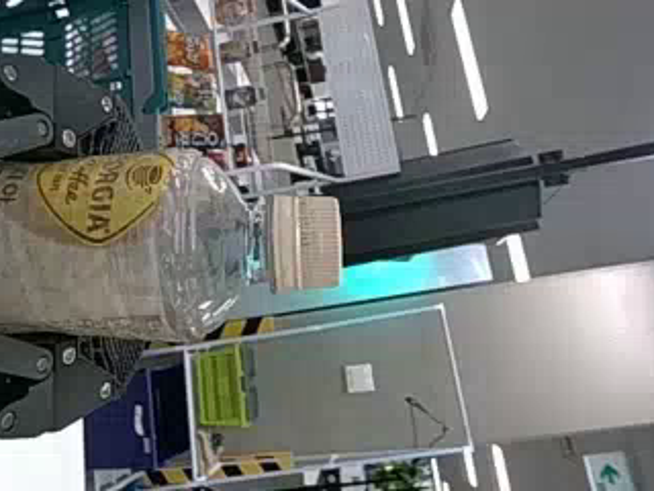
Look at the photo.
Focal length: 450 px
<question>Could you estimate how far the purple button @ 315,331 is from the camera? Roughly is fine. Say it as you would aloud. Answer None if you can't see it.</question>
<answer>None</answer>
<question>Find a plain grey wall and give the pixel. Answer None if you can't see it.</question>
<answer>581,346</answer>
